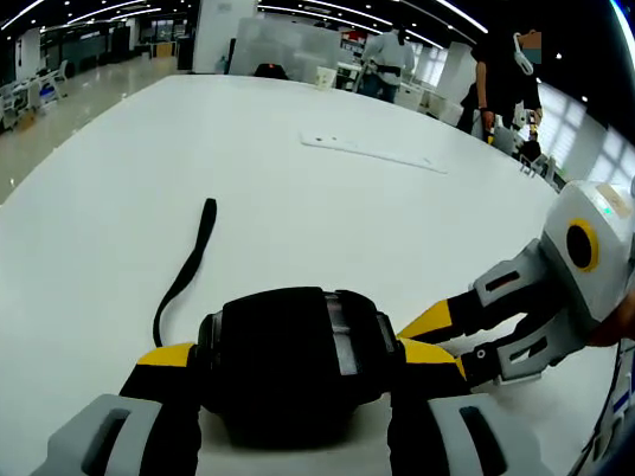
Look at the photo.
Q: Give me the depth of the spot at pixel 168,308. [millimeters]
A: approximately 157 mm
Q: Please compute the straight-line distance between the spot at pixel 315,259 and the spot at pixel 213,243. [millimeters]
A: approximately 93 mm
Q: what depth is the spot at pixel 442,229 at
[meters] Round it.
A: approximately 0.31 m
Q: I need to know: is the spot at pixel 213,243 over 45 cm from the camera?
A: no
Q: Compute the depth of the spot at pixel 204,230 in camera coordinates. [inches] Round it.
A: approximately 8 in
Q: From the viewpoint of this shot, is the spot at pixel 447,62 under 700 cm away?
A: yes
